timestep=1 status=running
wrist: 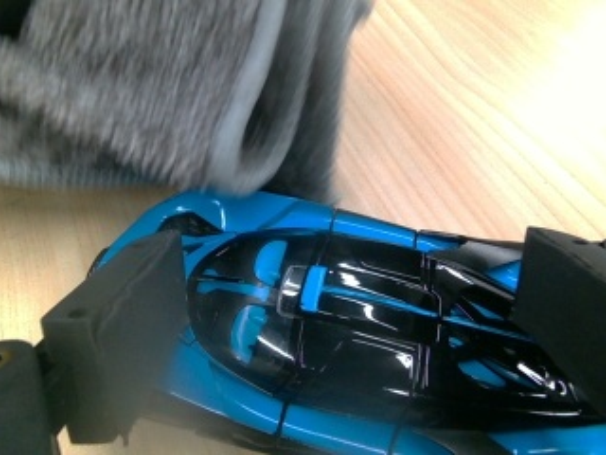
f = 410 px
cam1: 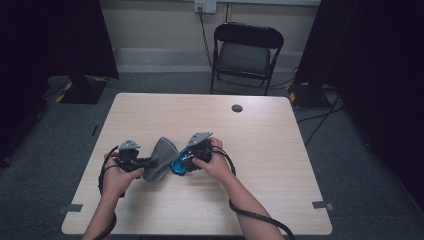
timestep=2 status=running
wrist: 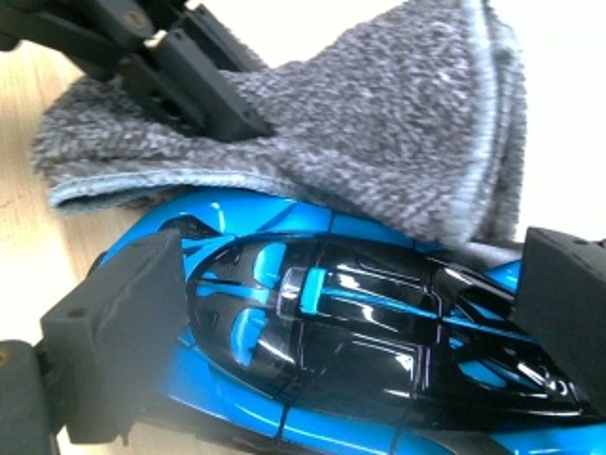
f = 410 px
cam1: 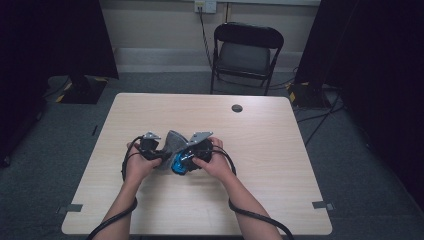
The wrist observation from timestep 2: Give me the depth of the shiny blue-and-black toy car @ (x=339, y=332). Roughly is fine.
0.09 metres

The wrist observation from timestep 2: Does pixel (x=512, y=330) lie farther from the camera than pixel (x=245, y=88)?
Nope

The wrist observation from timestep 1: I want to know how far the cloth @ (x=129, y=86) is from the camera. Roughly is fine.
0.10 metres

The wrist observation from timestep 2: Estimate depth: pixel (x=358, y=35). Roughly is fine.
0.12 metres

